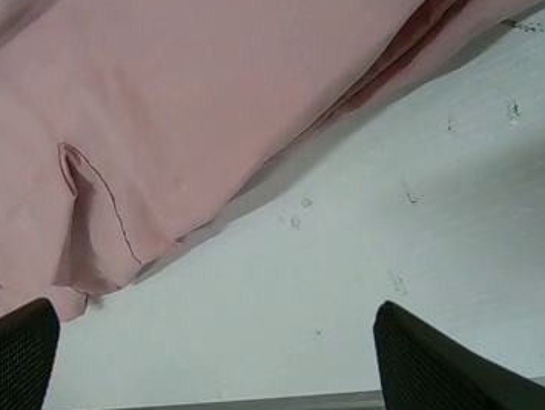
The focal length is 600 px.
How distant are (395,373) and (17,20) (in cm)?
25.9

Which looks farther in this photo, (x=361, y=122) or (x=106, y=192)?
(x=106, y=192)

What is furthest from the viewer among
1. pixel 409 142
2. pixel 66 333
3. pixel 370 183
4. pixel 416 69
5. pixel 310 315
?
pixel 66 333

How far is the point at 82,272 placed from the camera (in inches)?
14.66

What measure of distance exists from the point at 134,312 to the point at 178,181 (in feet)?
0.633

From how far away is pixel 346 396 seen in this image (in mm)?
330

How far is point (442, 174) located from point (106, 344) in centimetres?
35.9

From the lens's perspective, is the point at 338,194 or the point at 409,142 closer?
the point at 409,142

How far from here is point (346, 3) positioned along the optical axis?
16.3cm

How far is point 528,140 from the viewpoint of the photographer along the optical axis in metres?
0.195

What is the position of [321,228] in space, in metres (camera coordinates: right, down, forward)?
(0.022, 0.011, 0.270)

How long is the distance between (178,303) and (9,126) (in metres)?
0.149

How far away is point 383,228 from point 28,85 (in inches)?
8.02

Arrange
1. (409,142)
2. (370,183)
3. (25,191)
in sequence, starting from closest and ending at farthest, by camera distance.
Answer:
1. (409,142)
2. (370,183)
3. (25,191)

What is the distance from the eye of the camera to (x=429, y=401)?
0.106 m

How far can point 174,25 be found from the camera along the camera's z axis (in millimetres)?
233

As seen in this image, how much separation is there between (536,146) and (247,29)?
3.92 inches

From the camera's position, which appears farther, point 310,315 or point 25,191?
point 25,191

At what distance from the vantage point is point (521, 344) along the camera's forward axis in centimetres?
24.0

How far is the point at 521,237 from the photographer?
0.704 feet

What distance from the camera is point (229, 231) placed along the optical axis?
0.310m

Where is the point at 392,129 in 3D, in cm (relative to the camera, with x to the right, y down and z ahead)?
(4.3, -2.7, 22.2)

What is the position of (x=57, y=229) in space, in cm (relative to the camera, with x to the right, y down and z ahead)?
(-12.5, 1.4, 34.2)
